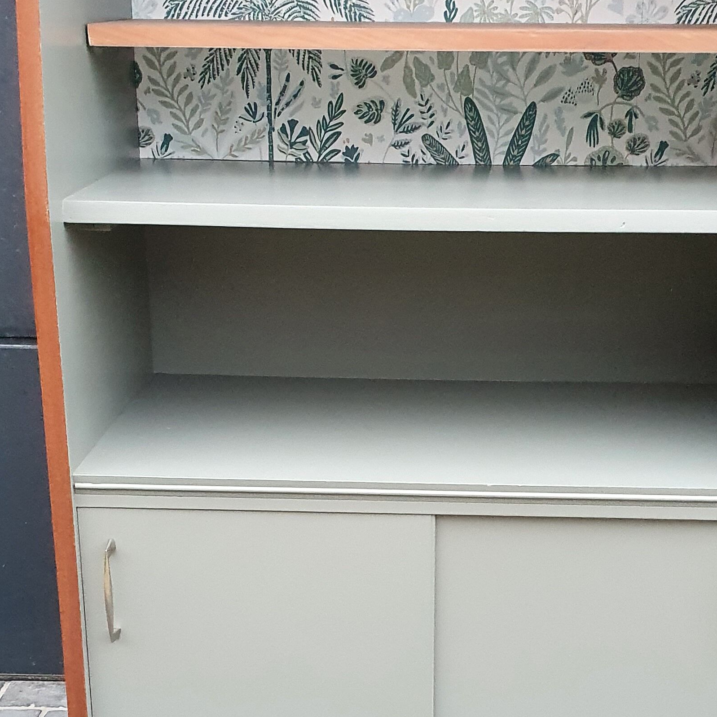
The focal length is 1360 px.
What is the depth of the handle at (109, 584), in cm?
133.0
